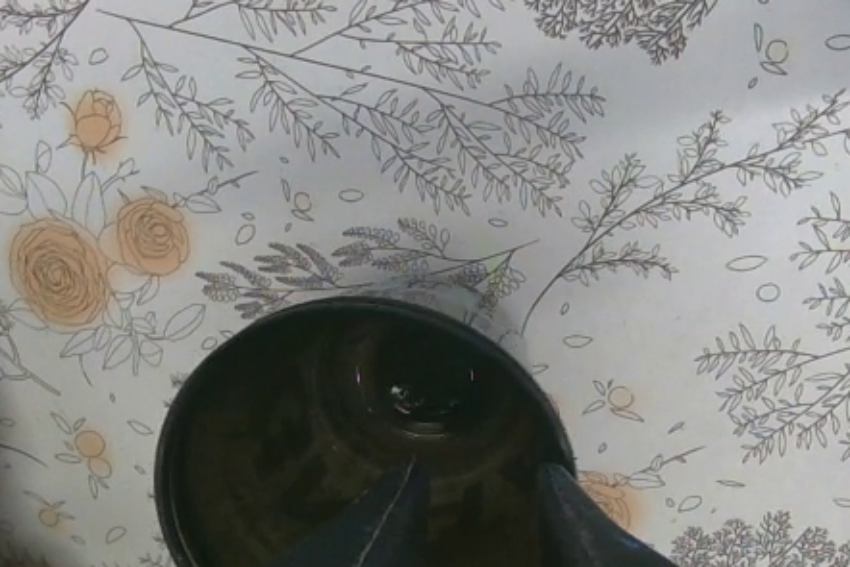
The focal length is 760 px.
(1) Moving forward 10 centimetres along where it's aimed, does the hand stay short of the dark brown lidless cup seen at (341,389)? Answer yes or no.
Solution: No.
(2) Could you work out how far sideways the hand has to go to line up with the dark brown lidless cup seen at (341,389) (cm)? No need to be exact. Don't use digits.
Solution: Left four centimetres.
